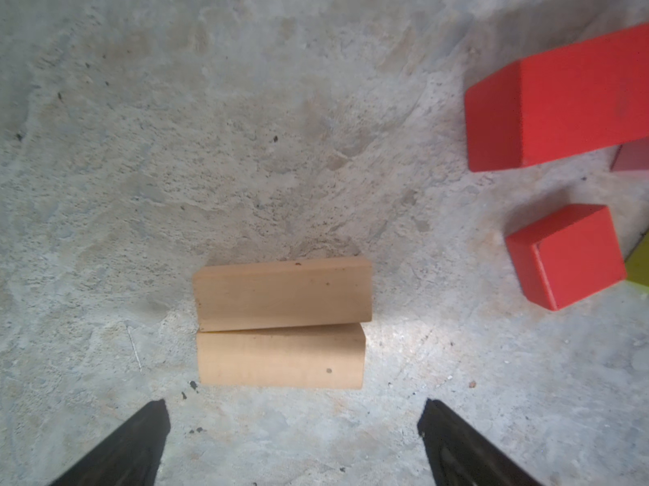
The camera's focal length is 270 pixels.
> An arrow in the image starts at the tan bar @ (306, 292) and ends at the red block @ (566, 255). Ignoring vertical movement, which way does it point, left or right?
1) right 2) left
1
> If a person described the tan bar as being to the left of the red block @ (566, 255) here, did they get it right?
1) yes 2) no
1
